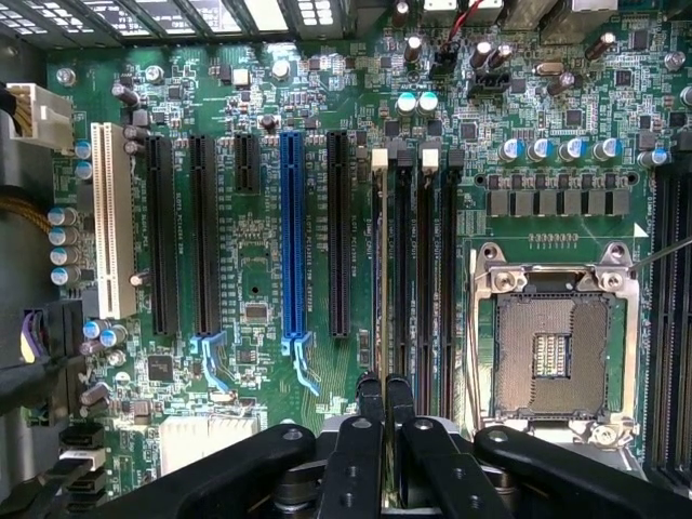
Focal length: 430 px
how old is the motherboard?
i can't tell its age from the photo.
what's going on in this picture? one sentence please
a black gripper is reaching over a green computer motherboard with expansion slots, memory slots and a processor socket.
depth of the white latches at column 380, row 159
~17.3cm
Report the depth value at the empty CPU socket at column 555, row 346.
~19.2cm
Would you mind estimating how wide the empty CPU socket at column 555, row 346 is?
~4.8cm
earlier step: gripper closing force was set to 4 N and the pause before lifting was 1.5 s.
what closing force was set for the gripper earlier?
it was 4 N
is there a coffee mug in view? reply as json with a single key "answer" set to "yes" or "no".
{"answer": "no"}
